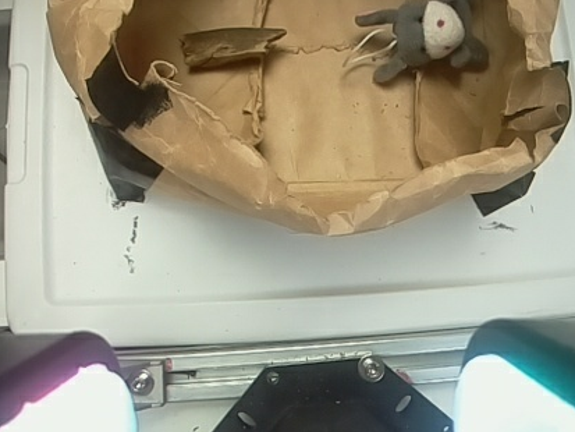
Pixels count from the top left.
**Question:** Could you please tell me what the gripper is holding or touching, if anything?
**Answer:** The gripper does not appear to be holding or touching anything.

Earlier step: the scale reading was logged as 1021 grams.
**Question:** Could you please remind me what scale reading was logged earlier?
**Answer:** 1021 grams

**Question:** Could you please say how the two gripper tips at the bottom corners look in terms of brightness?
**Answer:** Very bright and overexposed

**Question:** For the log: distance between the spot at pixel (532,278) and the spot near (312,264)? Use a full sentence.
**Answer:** The real-world distance between the spot at pixel (532,278) and the spot near (312,264) is approximately 141 mm.

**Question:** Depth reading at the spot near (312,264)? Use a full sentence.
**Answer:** Looking through the camera, the spot near (312,264) is about 294 mm away.

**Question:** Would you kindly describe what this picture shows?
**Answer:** An open brown paper bag, with black tape at its sides, lies on a white surface with a small stuffed animal and a brown, wood-like piece inside, while parts of the robot's gripper are visible at the bottom.

